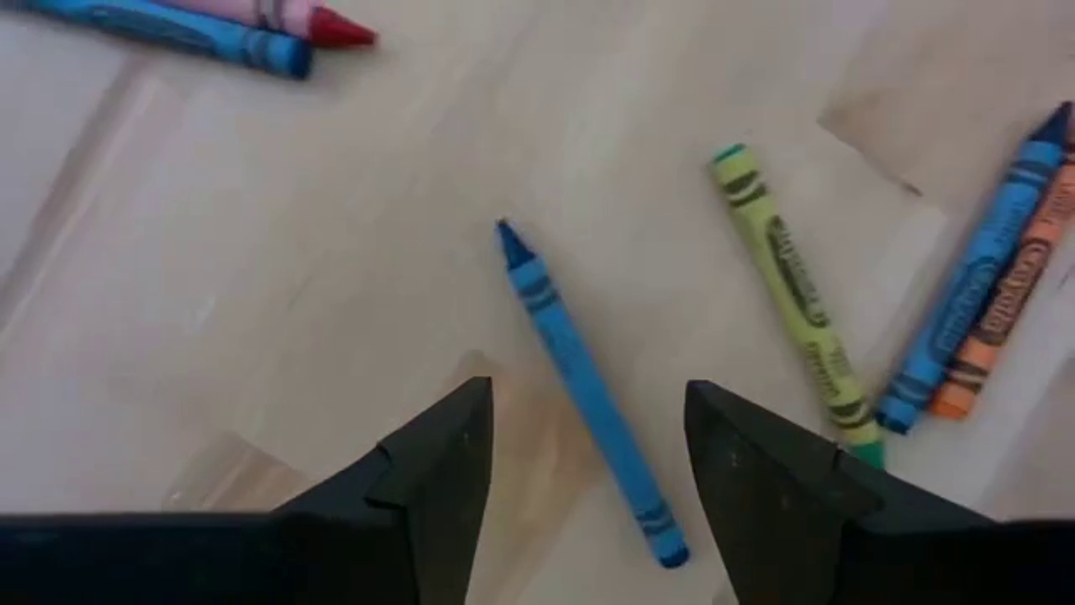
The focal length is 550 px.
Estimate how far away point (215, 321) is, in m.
0.128
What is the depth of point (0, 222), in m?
0.125
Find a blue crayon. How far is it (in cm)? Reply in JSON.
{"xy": [528, 274], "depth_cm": 12.5}
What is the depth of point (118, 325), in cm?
12.7
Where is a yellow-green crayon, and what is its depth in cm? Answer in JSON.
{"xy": [733, 167], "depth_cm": 12.8}
